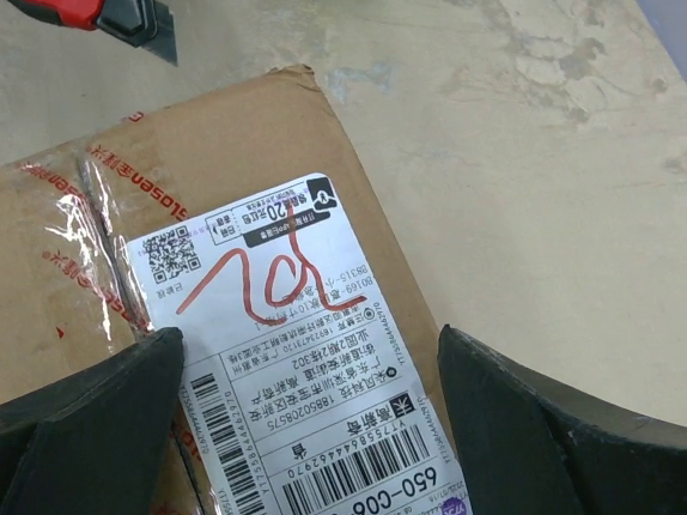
To help someone find the red-and-black utility knife seen at (x=127, y=11), should I tell them to look left of the white shipping label seen at (x=329, y=460) in the image?
(1) yes
(2) no
Answer:
1
In the camera image, which way does the gripper travel when it goes straight from the red-and-black utility knife seen at (x=127, y=11) over to the white shipping label seen at (x=329, y=460): right or left?
(1) left
(2) right
Answer:
2
